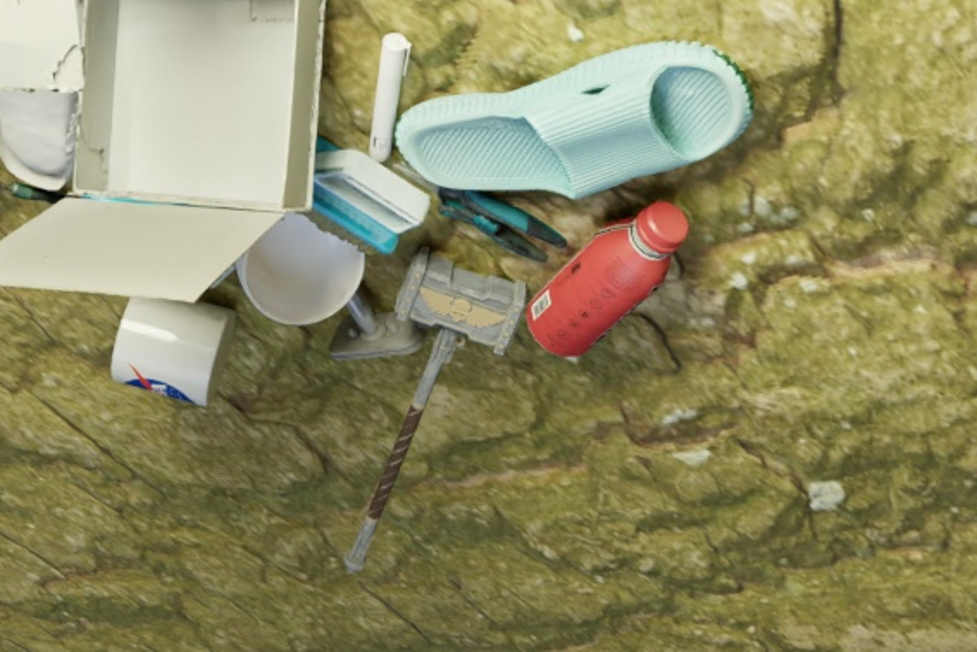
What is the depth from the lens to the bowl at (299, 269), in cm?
129.0
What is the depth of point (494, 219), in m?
1.23
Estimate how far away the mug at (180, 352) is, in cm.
146.0
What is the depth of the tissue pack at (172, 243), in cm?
132.3
